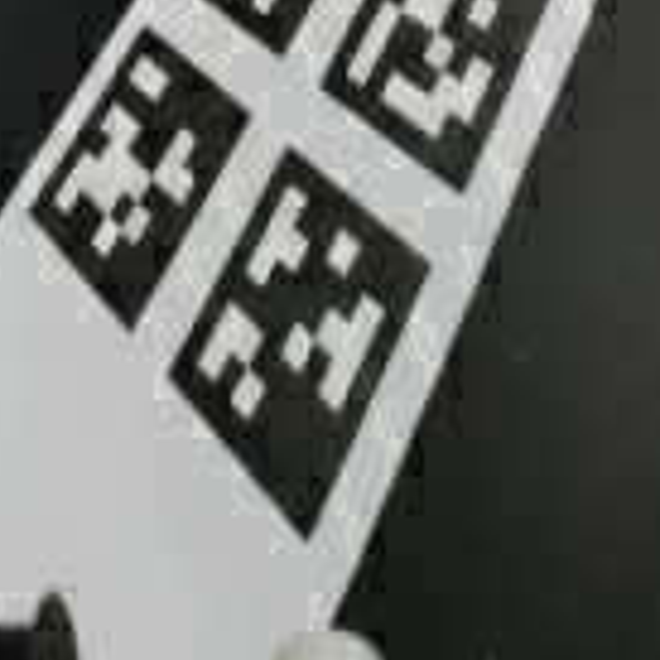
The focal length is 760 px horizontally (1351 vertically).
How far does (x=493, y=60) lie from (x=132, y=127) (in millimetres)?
105

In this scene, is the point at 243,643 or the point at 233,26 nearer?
the point at 243,643

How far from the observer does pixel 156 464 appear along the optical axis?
0.18m

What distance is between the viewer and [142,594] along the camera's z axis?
17.3 cm

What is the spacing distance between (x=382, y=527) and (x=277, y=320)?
43mm

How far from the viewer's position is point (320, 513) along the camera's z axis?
167mm

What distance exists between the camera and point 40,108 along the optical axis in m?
0.24

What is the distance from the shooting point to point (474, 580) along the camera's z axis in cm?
15.3

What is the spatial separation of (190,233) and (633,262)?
111mm

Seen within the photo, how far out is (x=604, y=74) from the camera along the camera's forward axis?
7.27 inches

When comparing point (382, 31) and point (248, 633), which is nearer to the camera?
point (248, 633)

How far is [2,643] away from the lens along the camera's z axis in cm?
7.9

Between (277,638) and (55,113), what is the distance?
0.419 ft

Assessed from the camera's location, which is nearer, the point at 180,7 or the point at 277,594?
the point at 277,594

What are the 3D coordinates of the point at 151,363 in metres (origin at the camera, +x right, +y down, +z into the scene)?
(-0.045, 0.005, 0.193)

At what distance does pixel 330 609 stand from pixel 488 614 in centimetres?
3.3

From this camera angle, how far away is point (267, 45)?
0.721 feet

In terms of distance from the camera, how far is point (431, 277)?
0.18 m

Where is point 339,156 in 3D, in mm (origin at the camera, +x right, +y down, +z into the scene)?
(3, -26, 199)

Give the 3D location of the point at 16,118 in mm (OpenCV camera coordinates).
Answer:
(-97, -37, 240)

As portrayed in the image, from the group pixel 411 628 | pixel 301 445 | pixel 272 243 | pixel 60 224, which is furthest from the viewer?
pixel 60 224

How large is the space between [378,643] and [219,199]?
8.5 cm

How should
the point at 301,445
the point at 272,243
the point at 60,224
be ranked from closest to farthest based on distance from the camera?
the point at 301,445, the point at 272,243, the point at 60,224
